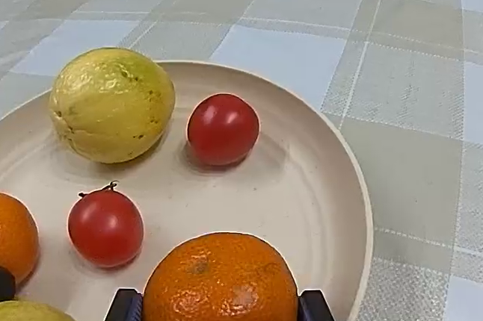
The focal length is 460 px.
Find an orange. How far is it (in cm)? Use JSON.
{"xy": [220, 301], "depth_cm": 10.8}
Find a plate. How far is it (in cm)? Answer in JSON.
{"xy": [299, 193], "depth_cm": 18.8}
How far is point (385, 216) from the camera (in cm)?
18.2
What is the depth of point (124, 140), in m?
0.194
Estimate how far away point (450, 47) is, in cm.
24.9
